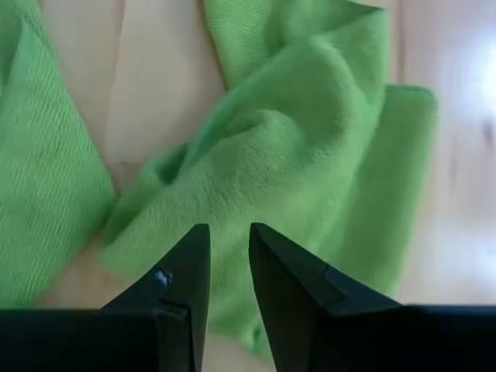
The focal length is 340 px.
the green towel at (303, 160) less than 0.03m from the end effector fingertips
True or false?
False
